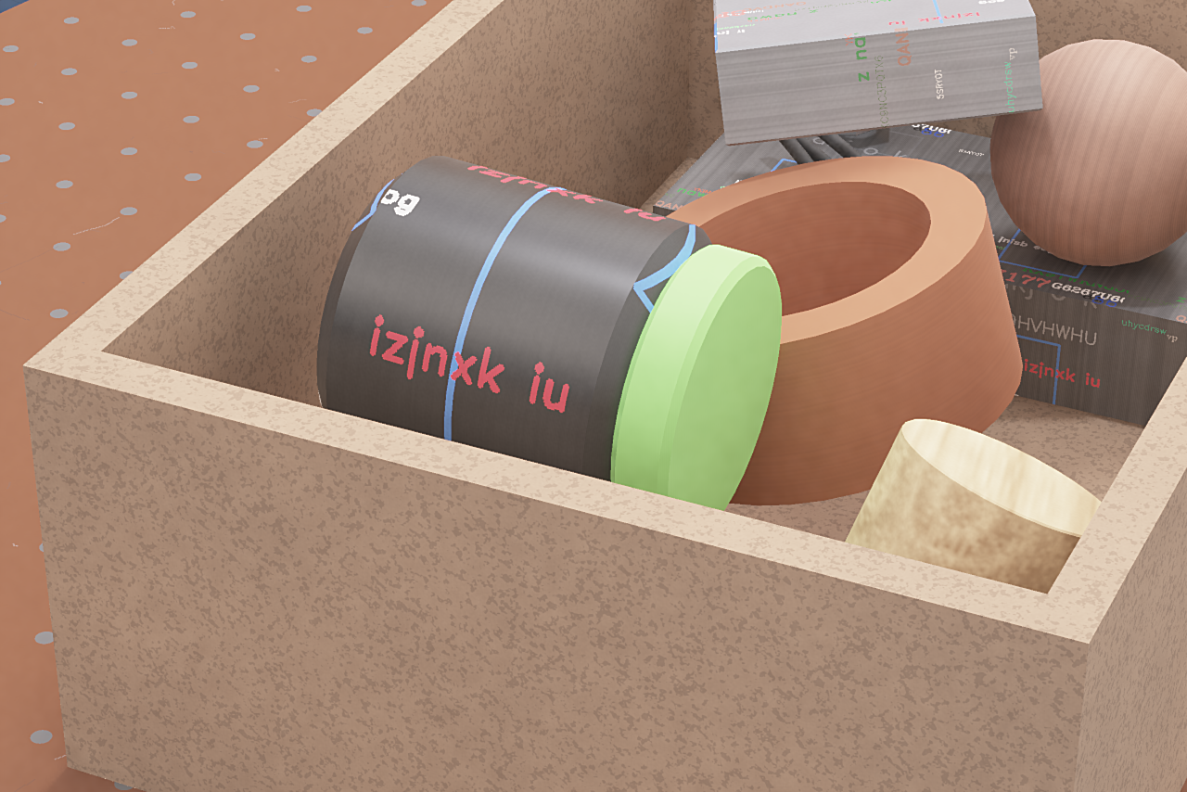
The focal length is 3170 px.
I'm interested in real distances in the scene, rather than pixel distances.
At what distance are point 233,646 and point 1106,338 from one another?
0.985 feet

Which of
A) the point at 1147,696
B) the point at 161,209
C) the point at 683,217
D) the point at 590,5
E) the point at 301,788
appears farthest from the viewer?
the point at 161,209

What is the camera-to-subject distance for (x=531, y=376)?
0.751 metres

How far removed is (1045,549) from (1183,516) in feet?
0.106

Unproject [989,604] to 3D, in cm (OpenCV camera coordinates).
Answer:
(8.3, 4.4, 66.4)

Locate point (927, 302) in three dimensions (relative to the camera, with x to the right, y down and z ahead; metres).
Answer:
(0.086, -0.024, 0.817)

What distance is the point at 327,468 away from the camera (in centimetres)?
71.9

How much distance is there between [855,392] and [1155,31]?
229 millimetres

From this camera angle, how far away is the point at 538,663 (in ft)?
2.366

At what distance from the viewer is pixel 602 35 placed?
3.249ft

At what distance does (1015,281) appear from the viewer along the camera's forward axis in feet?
3.071

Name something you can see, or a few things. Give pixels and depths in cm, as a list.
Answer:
- box (871, 64): 88.6 cm
- ball (1098, 155): 90.2 cm

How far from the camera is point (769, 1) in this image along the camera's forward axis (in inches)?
36.78

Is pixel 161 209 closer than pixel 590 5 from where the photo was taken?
No

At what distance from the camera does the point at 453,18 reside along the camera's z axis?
90.6 centimetres

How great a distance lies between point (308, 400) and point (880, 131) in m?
0.250

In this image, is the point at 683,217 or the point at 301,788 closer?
the point at 301,788

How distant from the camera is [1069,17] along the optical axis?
3.271ft
